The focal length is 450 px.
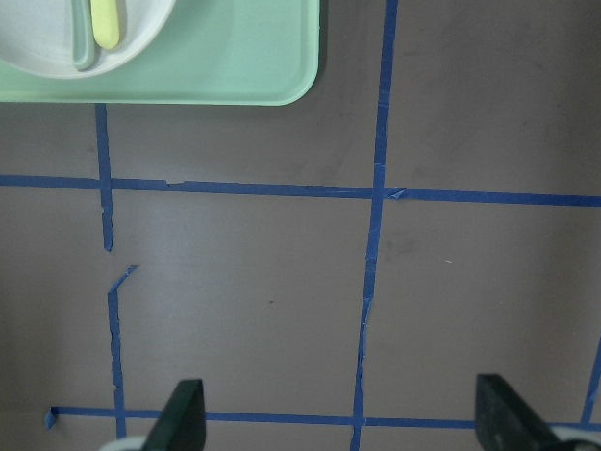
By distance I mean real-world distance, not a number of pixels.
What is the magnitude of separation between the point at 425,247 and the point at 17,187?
14.84 inches

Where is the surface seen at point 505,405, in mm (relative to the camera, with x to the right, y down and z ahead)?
(57, 50, 124)

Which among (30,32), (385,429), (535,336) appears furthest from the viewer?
(385,429)

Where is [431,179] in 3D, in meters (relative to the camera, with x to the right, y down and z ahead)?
(0.118, -0.042, 0.402)

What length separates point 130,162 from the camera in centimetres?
39.7

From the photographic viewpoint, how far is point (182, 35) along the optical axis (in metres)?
0.369

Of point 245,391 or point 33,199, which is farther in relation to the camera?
point 245,391

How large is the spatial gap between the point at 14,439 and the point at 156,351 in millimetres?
194

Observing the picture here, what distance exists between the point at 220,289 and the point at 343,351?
0.451 feet

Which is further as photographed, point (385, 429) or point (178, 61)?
point (385, 429)

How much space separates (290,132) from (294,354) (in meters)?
0.219

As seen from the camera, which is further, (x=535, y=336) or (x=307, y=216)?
(x=535, y=336)

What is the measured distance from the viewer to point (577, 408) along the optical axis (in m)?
0.465

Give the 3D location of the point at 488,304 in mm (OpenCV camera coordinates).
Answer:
(184, 77, 434)

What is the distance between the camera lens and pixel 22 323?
0.439 metres

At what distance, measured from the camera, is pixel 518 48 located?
0.372 metres

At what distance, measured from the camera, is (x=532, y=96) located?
382 mm

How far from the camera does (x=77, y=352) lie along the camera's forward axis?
448 mm

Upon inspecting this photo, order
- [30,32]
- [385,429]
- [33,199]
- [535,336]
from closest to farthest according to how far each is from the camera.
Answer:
[30,32]
[33,199]
[535,336]
[385,429]

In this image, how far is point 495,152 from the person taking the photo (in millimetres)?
395

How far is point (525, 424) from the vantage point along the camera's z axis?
11.4 centimetres

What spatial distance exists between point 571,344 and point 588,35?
291 mm

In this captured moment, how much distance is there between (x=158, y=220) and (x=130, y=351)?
141 mm
